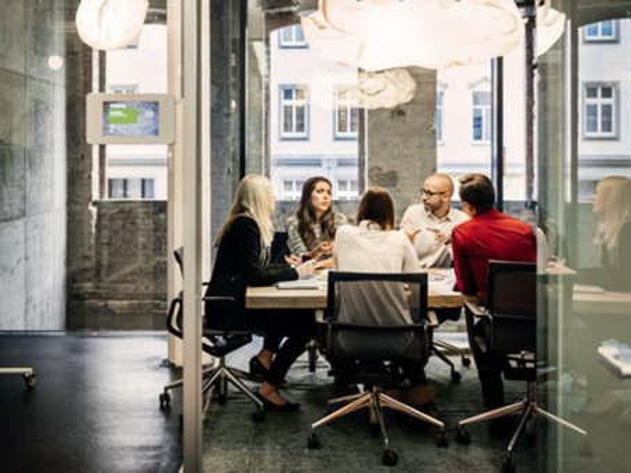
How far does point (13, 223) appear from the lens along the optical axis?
707 centimetres

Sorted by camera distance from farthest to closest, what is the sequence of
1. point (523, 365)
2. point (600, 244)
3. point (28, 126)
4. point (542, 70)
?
point (28, 126) > point (523, 365) > point (542, 70) > point (600, 244)

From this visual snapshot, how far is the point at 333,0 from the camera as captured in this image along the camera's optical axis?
18.0 ft

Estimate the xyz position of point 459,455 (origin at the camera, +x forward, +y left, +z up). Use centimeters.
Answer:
(453, -69, -105)

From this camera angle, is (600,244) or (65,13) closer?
(600,244)

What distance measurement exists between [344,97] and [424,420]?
4.50 m

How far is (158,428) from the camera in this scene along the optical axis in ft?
15.8

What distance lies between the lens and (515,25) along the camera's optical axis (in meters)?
5.49

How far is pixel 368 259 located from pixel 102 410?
1.71 metres

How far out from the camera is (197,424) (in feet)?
12.8

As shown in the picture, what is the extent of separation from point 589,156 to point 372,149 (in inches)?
260

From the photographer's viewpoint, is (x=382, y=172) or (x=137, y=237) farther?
(x=382, y=172)

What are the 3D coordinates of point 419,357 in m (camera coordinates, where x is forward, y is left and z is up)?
(4.63, -0.51, -0.60)

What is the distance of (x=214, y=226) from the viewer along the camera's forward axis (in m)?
8.20

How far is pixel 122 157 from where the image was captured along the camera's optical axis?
7.13 metres

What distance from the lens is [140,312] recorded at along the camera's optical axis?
734 cm

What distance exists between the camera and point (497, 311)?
15.0 ft

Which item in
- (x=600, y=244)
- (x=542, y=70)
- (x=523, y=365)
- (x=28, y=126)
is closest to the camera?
(x=600, y=244)

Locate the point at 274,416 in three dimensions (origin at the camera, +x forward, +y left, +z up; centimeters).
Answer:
(522, 23, -100)

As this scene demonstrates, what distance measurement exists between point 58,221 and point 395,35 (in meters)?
3.10

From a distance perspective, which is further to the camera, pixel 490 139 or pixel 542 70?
pixel 490 139

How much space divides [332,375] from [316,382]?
11 centimetres

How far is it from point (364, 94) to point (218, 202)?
1.75 meters
